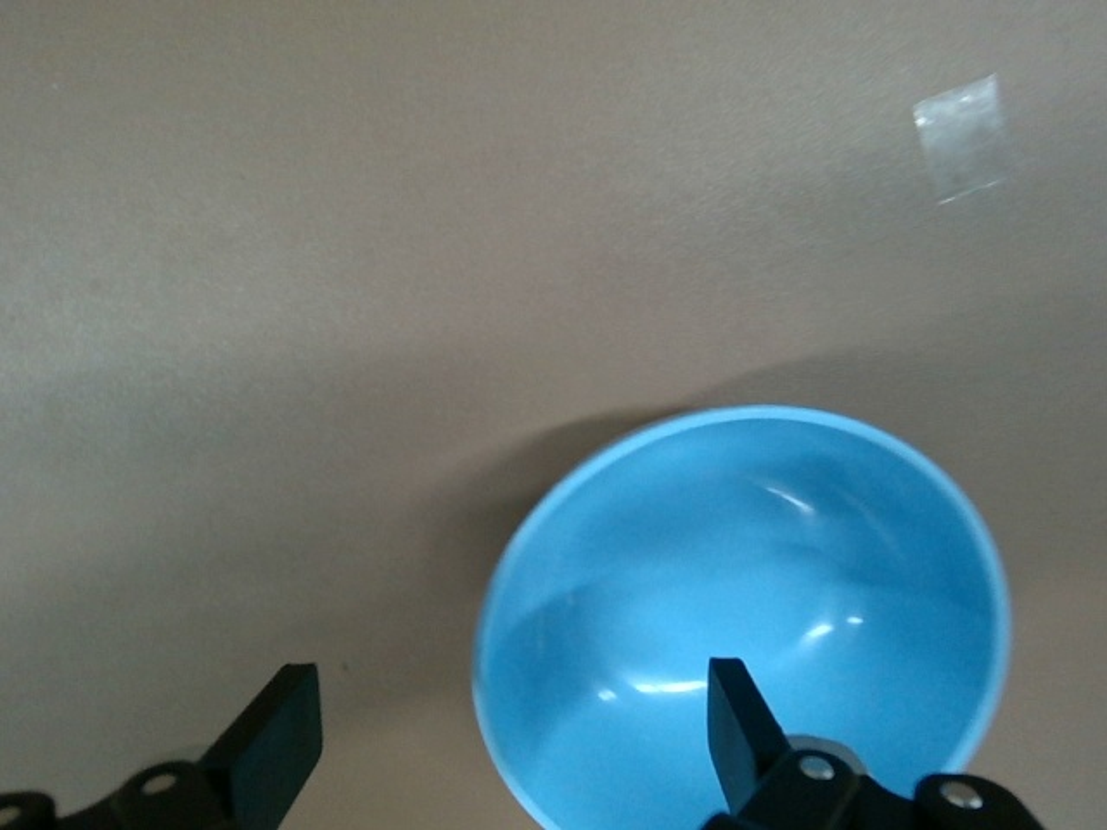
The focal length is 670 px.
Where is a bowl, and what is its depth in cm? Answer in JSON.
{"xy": [786, 540], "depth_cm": 20.7}
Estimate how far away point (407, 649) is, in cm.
22.3
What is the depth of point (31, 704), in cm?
22.1
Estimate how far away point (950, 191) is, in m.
0.20
